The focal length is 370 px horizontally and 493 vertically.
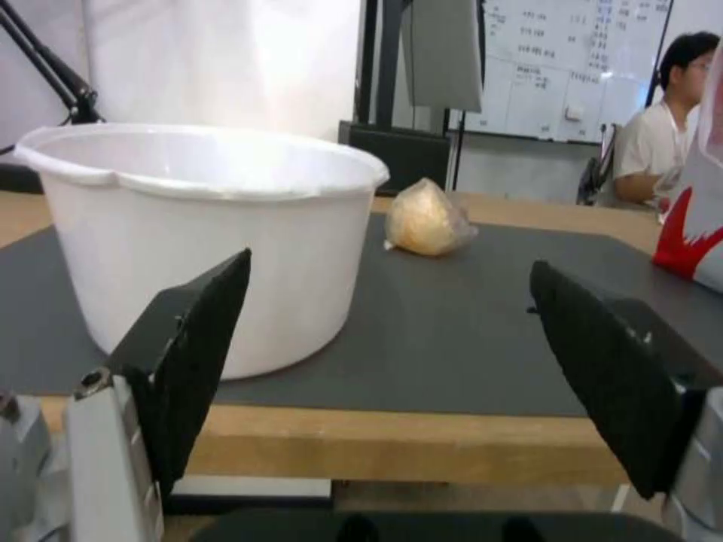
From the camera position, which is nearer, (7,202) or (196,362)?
(196,362)

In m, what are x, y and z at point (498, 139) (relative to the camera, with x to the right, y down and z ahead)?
(1.185, -0.864, 3.129)

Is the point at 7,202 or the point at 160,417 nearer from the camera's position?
the point at 160,417

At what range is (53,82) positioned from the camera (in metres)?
0.584

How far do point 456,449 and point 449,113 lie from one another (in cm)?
282.6

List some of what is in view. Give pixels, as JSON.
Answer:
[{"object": "small knotted clear bag", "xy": [428, 229]}]

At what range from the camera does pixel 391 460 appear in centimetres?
21.1

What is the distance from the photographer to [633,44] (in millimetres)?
2880

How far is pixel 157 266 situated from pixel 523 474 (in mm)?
229

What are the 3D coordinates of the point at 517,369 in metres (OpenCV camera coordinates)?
(0.118, 0.054, 0.272)

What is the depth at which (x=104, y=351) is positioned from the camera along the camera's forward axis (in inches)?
9.30

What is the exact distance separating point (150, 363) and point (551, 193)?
3.678 metres

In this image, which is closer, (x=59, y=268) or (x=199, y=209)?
(x=199, y=209)

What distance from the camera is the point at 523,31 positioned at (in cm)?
279.7

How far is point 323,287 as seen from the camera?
0.240 meters

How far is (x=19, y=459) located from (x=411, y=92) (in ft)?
7.289

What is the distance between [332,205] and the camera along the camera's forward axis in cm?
21.4

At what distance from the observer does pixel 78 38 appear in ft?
2.300
